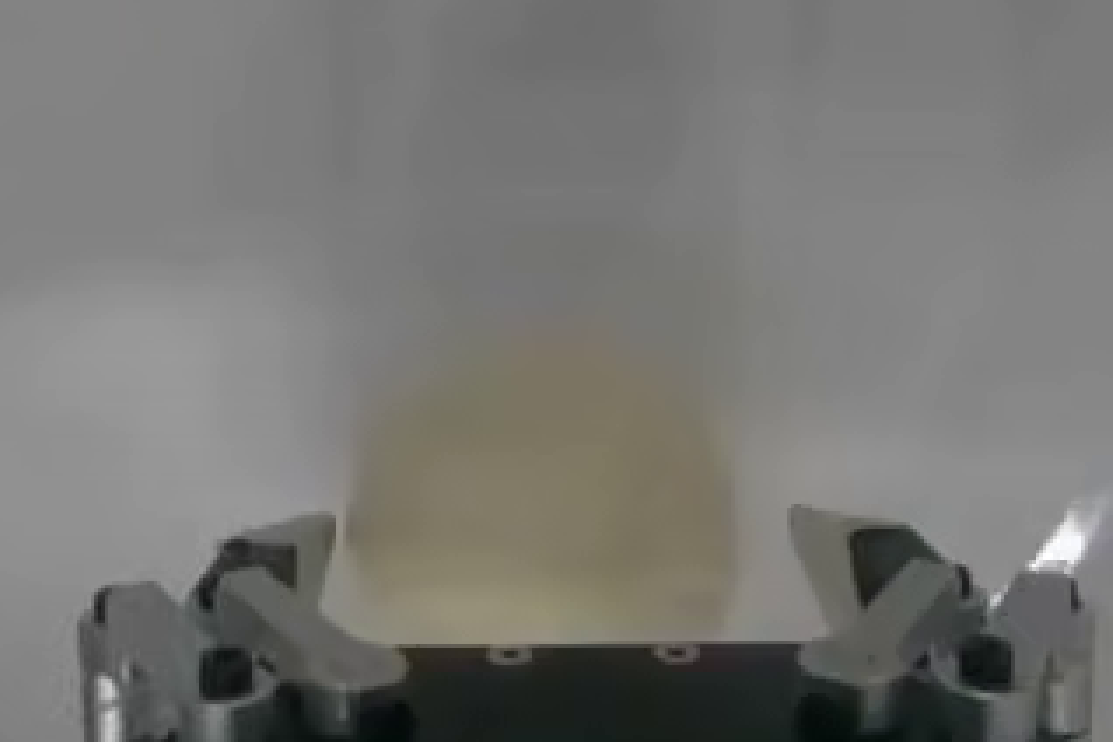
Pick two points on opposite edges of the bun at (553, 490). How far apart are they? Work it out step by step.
Physical size ≈ 8.3 cm
Edges: (351, 490), (733, 490)
Size in the image = 733 - 351 = 382 px
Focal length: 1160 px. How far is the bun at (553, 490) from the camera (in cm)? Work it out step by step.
Distance = focal length × physical size / size in the image = 1160 × 8.3 / 382 = 25.2 cm
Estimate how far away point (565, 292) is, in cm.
24.3
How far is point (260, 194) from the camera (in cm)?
22.8
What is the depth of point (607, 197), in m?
0.243
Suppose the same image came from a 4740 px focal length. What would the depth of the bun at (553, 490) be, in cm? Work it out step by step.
Distance = focal length × physical size / size in the image = 4740 × 8.3 / 382 = 103.0 cm
